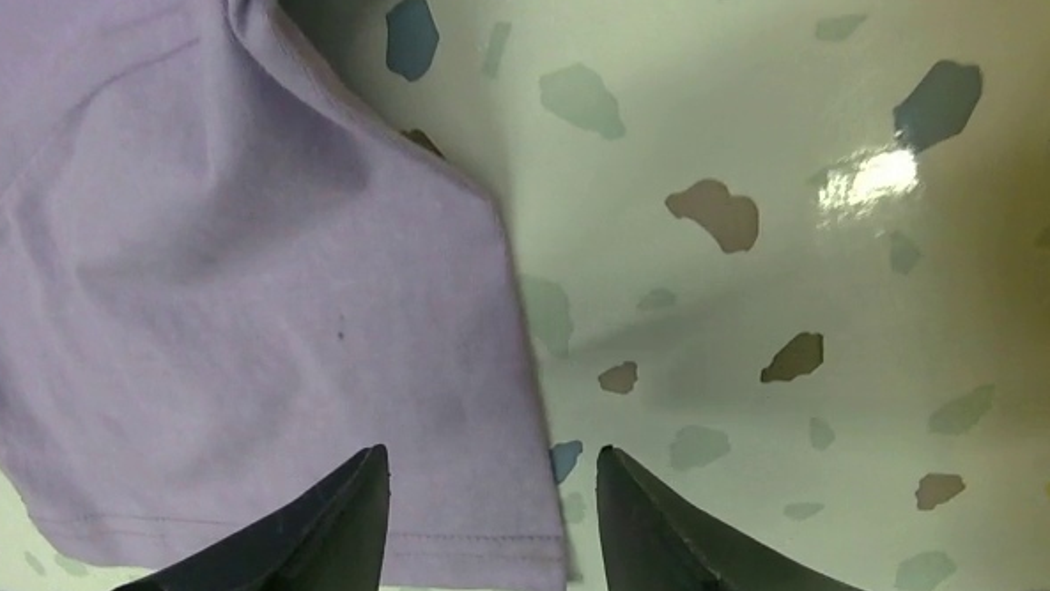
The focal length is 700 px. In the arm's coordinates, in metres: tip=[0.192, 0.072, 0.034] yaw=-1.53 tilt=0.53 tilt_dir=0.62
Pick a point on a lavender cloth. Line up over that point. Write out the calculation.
Lavender cloth: at (202, 283)
Where the gripper would land: (526, 405)
Gap right in the image ≈ -0.089 m
Gap up in the image ≈ 0.025 m
Image right, in the arm's axes = (cos(yaw), sin(yaw)) = (cos(-1.53), sin(-1.53)) = (0.041, -0.999)
Image up, in the arm's axes = (-sin(yaw), cos(yaw)) = (0.999, 0.041)
Move = gap right * image right + gap up * image up = -0.089 * (0.041, -0.999) + 0.025 * (0.999, 0.041) = (0.021, 0.090) m
Target = tip + move = (0.192, 0.072) + (0.021, 0.090) = (0.213, 0.162) m
Distance to move = sqrt(0.021^2 + 0.090^2) = 0.092 m
Lined up before moving (within 0.02 m)? 0.092 >= 0.02, so no
